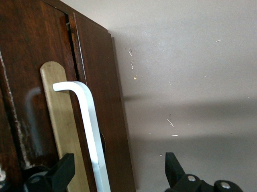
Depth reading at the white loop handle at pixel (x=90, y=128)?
13.8 centimeters

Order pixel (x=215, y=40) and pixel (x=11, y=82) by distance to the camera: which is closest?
Pixel (x=11, y=82)

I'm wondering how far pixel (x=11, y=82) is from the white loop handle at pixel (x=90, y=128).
6.8 centimeters

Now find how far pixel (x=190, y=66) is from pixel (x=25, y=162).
24.0 centimeters

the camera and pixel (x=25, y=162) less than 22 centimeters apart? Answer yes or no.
Yes

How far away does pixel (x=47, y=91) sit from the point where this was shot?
13.5 centimeters

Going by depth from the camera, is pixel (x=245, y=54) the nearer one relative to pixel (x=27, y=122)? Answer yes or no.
No

